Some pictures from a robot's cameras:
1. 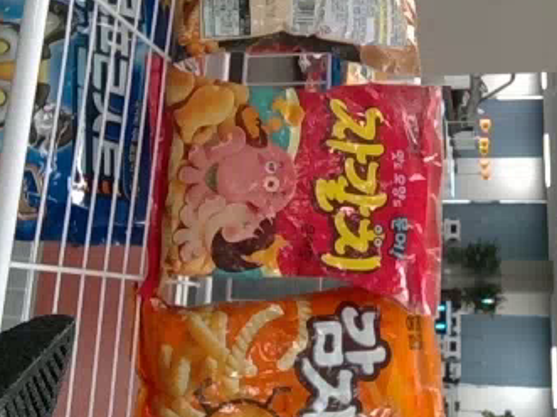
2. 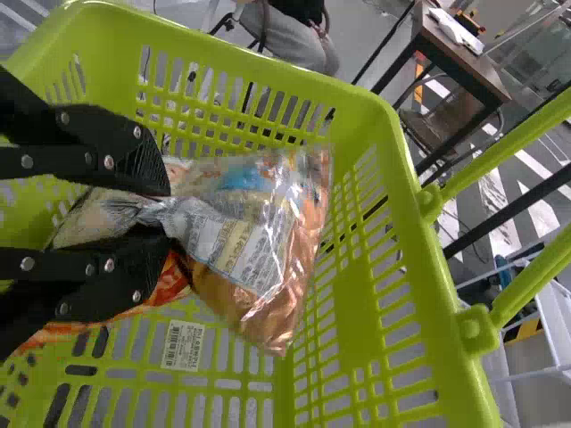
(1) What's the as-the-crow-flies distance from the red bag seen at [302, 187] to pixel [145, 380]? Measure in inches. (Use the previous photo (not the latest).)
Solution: about 6.5 inches
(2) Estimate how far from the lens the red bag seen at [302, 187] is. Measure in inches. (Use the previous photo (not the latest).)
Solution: about 18.1 inches
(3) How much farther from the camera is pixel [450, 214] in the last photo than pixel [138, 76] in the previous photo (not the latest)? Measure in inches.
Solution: 81.6 inches
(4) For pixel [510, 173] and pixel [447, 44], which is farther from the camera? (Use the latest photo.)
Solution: pixel [510, 173]
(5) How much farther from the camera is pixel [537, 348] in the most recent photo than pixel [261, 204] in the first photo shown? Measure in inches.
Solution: 47.3 inches
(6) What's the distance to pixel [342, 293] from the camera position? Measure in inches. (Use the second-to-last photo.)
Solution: about 19.2 inches
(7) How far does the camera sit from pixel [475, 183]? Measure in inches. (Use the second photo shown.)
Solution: about 127.5 inches
